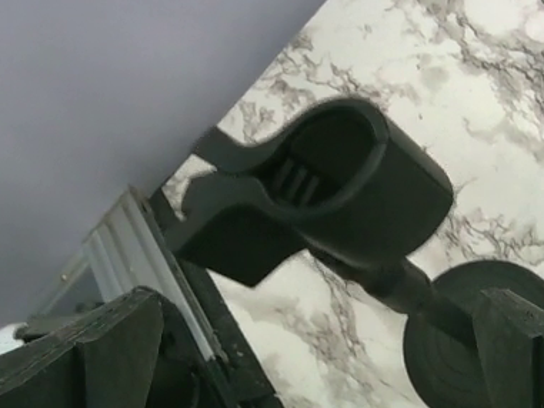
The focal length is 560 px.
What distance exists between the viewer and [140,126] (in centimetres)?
66.1

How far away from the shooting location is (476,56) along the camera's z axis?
45.1 centimetres

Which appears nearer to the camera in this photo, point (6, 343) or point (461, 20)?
point (6, 343)

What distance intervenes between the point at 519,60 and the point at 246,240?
0.325 meters

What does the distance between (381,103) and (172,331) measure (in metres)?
0.286

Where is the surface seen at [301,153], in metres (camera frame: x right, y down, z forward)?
(0.010, -0.017, 0.186)

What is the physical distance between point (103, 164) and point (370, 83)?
1.075 ft

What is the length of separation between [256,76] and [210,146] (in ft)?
1.603

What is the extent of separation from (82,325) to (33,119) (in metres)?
0.542

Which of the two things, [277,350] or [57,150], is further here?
[57,150]

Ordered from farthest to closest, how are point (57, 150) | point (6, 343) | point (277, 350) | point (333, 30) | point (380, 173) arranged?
point (57, 150), point (333, 30), point (277, 350), point (6, 343), point (380, 173)

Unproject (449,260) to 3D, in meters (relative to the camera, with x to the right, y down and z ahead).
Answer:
(0.126, 0.040, 0.388)

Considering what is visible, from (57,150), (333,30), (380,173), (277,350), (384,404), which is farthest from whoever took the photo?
(57,150)

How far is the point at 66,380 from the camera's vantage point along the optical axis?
0.334ft

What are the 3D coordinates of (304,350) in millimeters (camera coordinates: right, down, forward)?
(26, 115, 436)

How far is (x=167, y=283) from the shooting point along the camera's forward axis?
583mm

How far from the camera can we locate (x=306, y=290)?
0.460 meters

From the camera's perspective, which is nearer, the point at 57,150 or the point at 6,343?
the point at 6,343

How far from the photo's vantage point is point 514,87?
41.4 centimetres

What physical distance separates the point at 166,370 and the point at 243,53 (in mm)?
371

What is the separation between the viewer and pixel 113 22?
587mm

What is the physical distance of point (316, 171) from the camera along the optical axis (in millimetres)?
189

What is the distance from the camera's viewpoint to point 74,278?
0.701 meters
